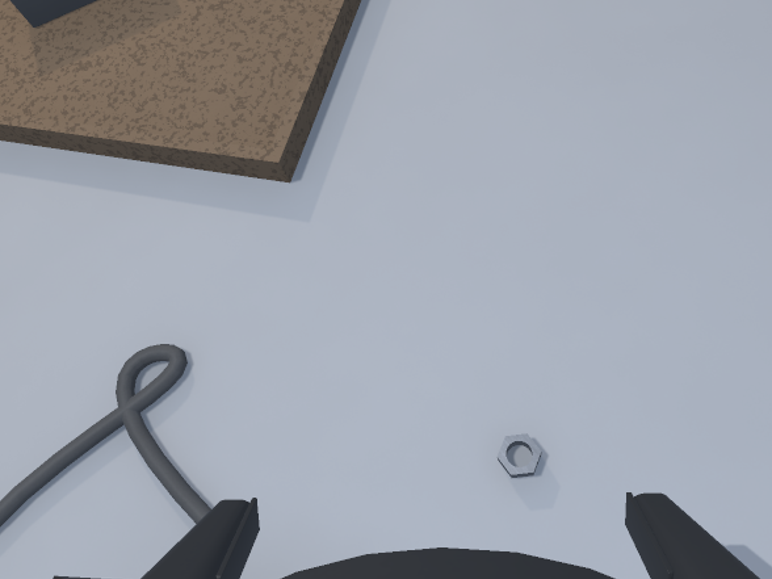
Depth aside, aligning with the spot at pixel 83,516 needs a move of 0.13 metres to the left and 0.07 metres down.
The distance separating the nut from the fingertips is 0.10 metres.
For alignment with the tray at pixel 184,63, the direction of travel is left.
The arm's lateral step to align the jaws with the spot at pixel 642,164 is 0.08 metres to the right.
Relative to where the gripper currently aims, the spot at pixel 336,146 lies 0.04 metres to the left and 0.06 metres up.
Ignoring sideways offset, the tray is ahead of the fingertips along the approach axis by 0.23 metres.
